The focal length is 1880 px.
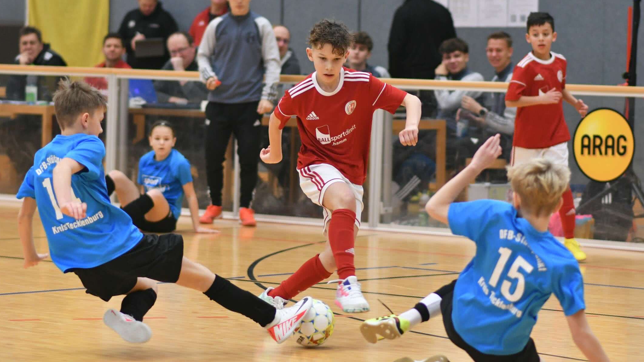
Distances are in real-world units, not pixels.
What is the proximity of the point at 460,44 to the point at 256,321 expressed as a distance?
979cm

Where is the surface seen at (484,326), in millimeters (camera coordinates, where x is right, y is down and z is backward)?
(542, 487, -6264)

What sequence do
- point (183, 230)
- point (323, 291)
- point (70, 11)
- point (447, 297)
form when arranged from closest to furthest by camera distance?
point (447, 297) → point (323, 291) → point (183, 230) → point (70, 11)

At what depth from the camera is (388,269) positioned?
478 inches

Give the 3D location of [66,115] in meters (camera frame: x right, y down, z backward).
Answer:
(-1.01, -0.26, -7.40)

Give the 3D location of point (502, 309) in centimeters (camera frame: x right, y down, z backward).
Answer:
(60, 43, -620)

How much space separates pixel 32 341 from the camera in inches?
308

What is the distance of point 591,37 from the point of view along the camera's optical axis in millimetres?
21811

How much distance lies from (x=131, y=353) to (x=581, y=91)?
26.3ft

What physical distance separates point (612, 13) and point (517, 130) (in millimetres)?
8247

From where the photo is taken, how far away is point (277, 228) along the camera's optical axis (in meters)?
16.3

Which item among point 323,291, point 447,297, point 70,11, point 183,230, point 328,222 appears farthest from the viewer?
point 70,11

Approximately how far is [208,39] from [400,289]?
613 cm

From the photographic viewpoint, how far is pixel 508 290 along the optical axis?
6.15 m

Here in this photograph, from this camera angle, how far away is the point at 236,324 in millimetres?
8771

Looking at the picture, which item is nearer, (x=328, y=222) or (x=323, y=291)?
(x=328, y=222)

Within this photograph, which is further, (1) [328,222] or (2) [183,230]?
(2) [183,230]

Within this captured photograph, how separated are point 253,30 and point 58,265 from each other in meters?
9.06

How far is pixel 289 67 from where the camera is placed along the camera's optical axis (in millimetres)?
18650

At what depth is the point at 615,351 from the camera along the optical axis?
793 centimetres

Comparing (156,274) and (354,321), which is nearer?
(156,274)

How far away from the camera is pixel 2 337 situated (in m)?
7.91

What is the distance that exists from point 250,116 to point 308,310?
8478mm
